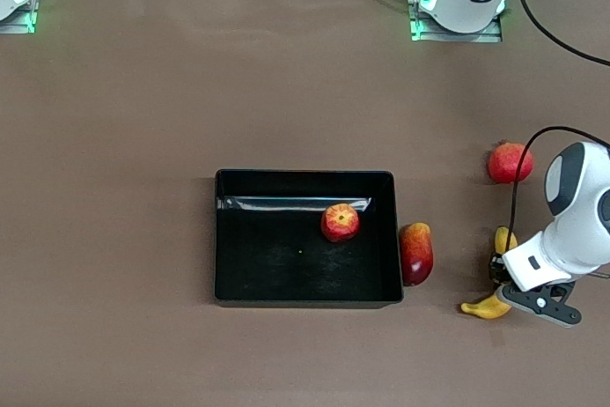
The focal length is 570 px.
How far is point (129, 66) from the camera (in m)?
1.232
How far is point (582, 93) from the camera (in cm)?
120.5
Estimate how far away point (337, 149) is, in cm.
116.6
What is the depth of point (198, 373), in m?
1.023
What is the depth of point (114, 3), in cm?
127.8
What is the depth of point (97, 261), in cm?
109.1
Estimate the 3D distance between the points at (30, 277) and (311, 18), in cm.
80.6
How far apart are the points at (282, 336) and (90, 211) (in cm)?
43.8
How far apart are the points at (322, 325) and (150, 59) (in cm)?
66.2
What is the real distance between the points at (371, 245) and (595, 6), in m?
0.782
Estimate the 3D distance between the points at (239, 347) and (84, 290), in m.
0.307
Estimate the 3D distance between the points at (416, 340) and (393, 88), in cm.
52.6
